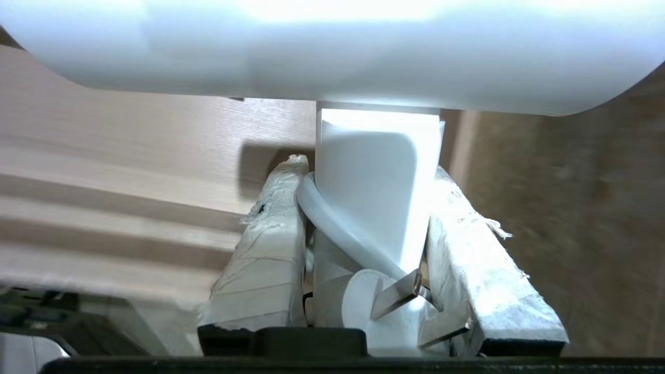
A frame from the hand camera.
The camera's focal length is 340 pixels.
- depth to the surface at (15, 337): 418 millimetres
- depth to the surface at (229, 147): 461 millimetres
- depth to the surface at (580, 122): 359 millimetres
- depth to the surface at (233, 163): 463 millimetres
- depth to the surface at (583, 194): 345 millimetres
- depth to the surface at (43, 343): 427 millimetres
